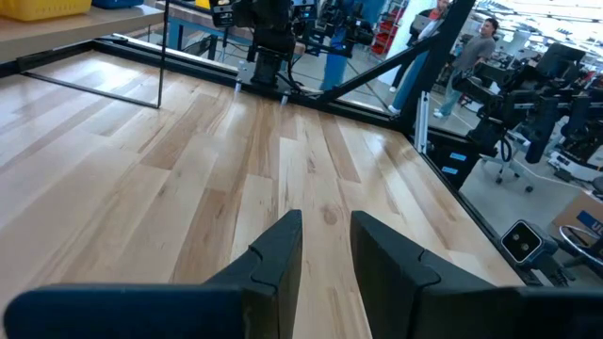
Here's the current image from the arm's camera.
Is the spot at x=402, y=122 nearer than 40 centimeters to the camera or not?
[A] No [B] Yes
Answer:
A
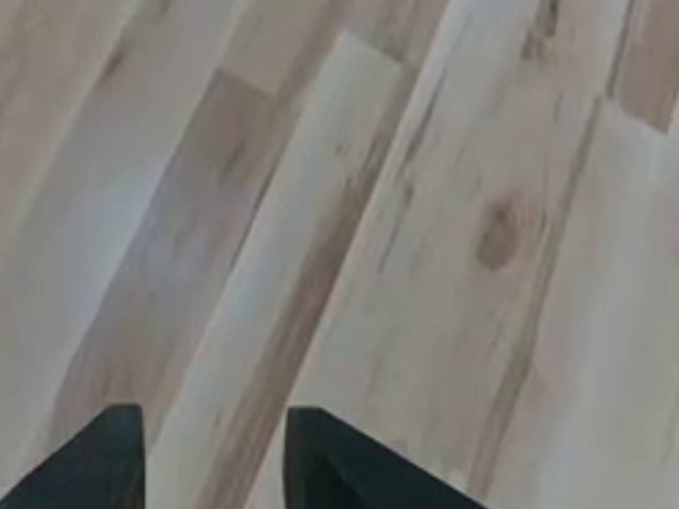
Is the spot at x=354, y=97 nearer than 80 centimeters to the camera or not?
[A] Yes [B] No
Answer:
A
